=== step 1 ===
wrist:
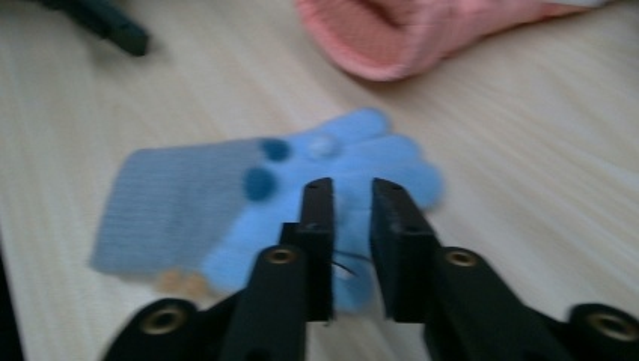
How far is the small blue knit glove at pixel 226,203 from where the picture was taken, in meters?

0.134 meters

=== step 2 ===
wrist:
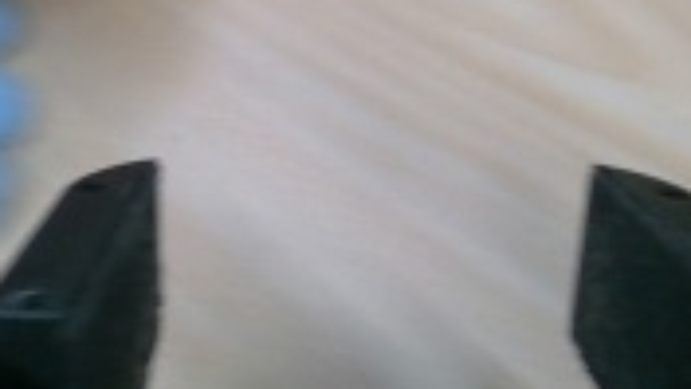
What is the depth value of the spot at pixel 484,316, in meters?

0.133 meters

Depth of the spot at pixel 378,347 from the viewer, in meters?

0.131 meters

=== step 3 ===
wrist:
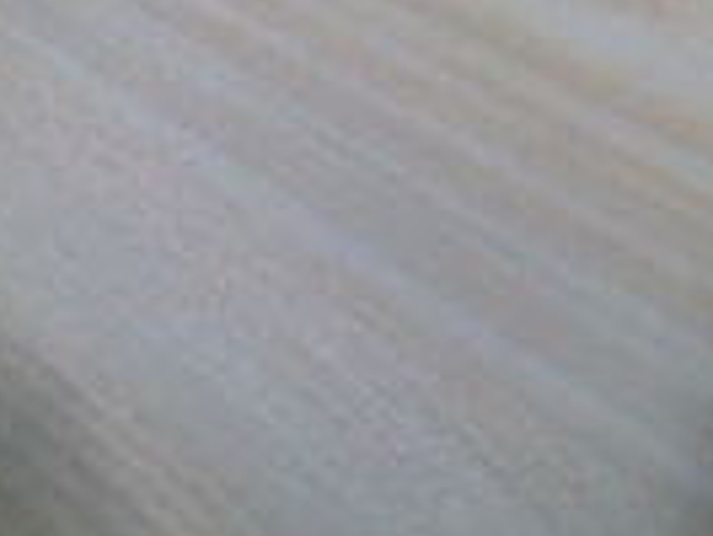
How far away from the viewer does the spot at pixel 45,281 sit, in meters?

0.112 meters

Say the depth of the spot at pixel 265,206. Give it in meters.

0.118 meters

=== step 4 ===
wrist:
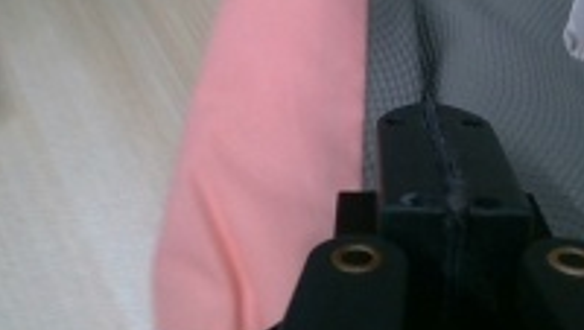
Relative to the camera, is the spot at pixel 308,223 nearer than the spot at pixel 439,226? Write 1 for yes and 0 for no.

0

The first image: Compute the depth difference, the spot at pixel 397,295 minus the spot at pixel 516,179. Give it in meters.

-0.068 meters

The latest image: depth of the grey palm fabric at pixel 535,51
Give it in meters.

0.138 meters

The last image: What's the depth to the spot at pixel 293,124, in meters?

0.134 meters

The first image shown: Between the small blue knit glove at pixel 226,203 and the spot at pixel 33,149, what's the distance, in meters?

0.121 meters

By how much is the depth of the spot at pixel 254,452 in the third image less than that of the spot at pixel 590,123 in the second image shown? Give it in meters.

0.045 meters

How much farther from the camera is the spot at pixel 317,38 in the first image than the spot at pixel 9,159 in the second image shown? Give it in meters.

0.026 meters

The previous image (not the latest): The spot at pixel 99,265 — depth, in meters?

0.114 meters

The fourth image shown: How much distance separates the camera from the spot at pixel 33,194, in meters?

0.180 meters

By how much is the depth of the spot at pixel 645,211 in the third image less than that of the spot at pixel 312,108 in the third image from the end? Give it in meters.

0.030 meters

